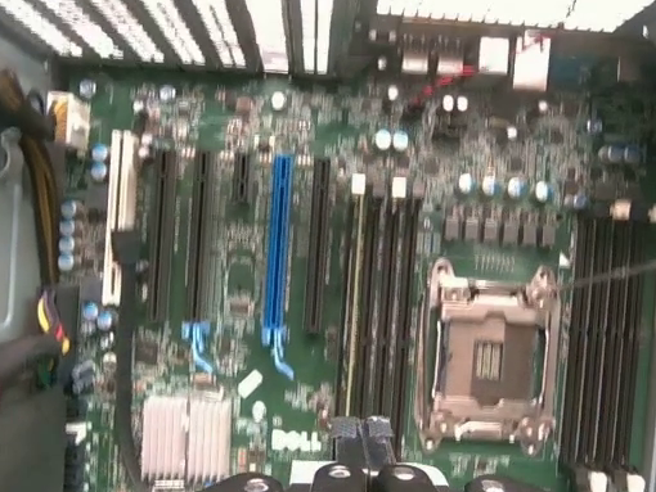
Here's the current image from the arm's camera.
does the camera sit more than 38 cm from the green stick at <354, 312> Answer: No.
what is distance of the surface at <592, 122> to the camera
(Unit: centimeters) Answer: About 27.8 cm.
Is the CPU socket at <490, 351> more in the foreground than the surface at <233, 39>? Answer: No.
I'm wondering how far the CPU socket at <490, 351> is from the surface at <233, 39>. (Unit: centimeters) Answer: About 20.2 cm.
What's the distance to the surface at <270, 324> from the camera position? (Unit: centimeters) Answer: About 26.1 cm.
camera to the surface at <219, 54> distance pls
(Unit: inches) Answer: About 9.8 in.
